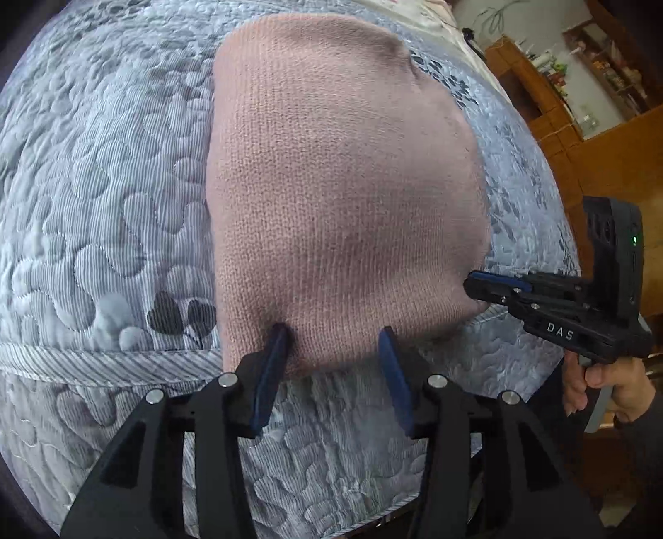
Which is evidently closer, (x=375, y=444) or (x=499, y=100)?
(x=375, y=444)

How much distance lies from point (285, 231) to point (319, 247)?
1.5 cm

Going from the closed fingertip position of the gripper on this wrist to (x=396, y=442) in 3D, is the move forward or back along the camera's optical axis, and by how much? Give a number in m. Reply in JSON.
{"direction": "forward", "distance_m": 0.022}

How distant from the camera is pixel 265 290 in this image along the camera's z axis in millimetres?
99

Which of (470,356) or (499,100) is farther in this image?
(499,100)

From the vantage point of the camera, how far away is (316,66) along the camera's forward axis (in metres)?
0.102

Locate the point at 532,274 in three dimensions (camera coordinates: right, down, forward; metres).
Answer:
(0.190, 0.002, 0.187)

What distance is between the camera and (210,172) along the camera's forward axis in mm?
96

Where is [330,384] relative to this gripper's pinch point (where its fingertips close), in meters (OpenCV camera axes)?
(-0.001, 0.032, 0.010)

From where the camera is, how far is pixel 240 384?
0.075 m

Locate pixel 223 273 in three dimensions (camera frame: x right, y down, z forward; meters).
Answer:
(-0.044, 0.000, 0.096)

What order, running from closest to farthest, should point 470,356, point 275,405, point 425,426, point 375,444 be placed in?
point 425,426
point 275,405
point 375,444
point 470,356

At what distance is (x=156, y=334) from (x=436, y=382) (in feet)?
0.375

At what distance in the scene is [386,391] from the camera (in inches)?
6.15

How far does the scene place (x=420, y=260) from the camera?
0.444 feet

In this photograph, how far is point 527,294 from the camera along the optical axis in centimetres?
14.6

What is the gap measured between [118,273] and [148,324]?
2.7 cm

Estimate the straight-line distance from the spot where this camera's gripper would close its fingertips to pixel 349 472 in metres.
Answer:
0.101

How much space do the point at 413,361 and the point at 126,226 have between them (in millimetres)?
139

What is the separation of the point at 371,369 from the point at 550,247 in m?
0.445

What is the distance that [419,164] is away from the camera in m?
0.132

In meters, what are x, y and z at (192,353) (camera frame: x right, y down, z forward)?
(-0.066, 0.038, 0.102)

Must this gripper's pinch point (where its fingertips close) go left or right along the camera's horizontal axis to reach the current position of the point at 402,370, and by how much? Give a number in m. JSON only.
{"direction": "right", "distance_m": 0.025}

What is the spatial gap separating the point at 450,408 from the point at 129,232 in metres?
0.145

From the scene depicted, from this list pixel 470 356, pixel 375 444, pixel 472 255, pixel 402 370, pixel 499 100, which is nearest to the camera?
pixel 402 370

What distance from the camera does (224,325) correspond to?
0.323 ft

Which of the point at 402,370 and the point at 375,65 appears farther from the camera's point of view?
the point at 375,65
